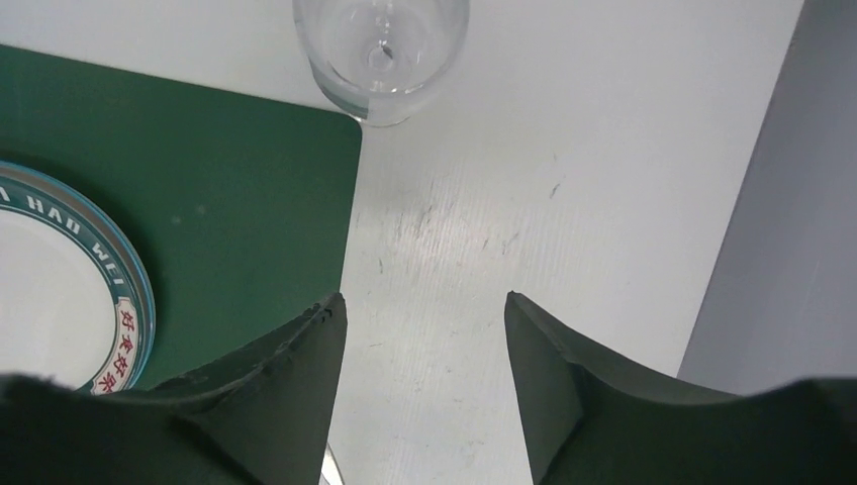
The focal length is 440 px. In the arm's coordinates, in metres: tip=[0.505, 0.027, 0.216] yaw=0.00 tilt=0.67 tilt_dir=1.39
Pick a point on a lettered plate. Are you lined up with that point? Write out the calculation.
Lettered plate: pixel (76, 288)
Spot straight below the gripper: (393, 214)
Offset right in the picture ≈ -0.230 m
Offset up in the picture ≈ -0.046 m
Picture right, in the arm's axes = (cos(yaw), sin(yaw)) = (cos(0.00), sin(0.00)) = (1.000, 0.000)
Picture up, in the arm's axes = (-sin(yaw), cos(yaw)) = (0.000, 1.000)
Move = offset right * picture right + offset up * picture up = -0.230 * (1.000, 0.000) + (-0.046) * (0.000, 1.000) = (-0.230, -0.046) m
Goal = tip + move = (0.505, 0.027) + (-0.230, -0.046) = (0.275, -0.019) m
Distance to move = sqrt((-0.230)^2 + (-0.046)^2) = 0.235 m
Lined up (within 0.02 m)? 0.235 >= 0.02, so no
